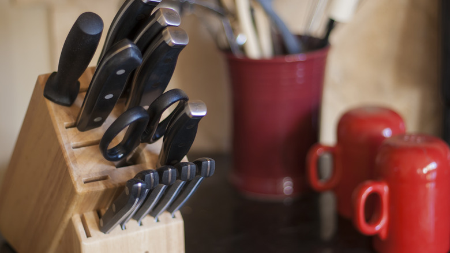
Operator: need distance the red ceramic utensil crock at (274, 121) to the red mug handle at (360, 207)
Measure in m. Just the number.
Robot: 0.198
Operator: Can you measure the cup rim at (282, 58) to the surface at (34, 199) in m? Just the number.
Robot: 0.365
Operator: How far is the cup rim at (282, 58) from me, looking through this camera in m? Just the number.
Robot: 0.954
Operator: What's the range from the camera to the red ceramic utensil crock at (274, 121) in m? Just the number.
Robot: 1.006
Operator: What distance separates the red mug handle at (360, 207) from the camera in m? Just the number.
Robot: 0.865
